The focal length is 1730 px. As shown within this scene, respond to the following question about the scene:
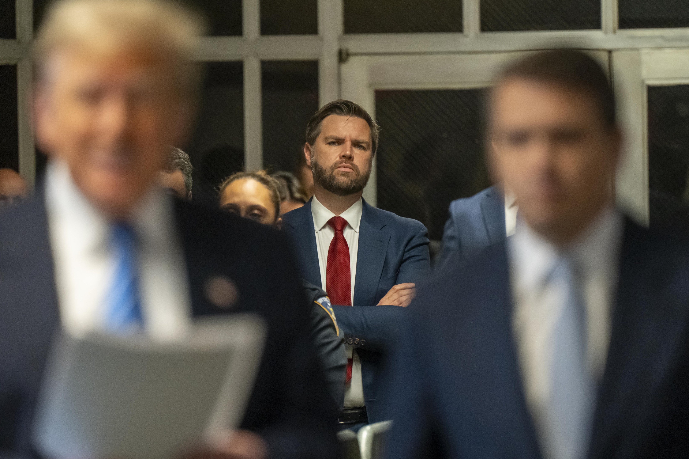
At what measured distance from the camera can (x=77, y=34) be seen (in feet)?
9.02

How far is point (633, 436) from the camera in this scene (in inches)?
120

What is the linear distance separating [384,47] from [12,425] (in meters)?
9.84

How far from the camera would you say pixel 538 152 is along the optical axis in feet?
10.4

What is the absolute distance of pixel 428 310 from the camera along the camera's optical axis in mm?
3382

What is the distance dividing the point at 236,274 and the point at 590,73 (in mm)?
760

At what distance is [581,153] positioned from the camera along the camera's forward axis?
10.4 feet

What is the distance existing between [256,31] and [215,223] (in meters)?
9.48

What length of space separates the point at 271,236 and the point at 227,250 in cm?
16

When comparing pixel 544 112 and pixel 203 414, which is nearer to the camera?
pixel 203 414

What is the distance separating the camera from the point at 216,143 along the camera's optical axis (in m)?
12.6

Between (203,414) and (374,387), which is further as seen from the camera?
(374,387)

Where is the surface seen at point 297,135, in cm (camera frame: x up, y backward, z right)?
(68, -1259, -34)

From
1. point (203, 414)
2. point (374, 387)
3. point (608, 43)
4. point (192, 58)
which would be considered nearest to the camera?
point (203, 414)

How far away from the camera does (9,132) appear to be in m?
12.6

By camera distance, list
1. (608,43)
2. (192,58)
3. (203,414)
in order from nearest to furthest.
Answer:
(203,414), (192,58), (608,43)

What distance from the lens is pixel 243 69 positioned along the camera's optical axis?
12560 mm

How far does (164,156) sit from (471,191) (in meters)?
9.51

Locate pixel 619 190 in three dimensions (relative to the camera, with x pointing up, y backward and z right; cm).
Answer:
(28, -1265, 201)

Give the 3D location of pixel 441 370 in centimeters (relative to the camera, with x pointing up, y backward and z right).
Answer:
(-27, -329, 19)

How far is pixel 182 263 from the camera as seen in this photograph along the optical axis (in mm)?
2993

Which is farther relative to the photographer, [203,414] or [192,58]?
[192,58]

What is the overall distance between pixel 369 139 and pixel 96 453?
651cm
